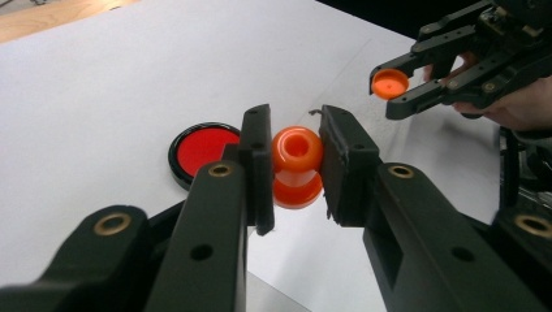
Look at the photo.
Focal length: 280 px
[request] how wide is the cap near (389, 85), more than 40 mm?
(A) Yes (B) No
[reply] B
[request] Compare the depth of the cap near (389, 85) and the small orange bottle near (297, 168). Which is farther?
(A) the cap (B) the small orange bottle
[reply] A
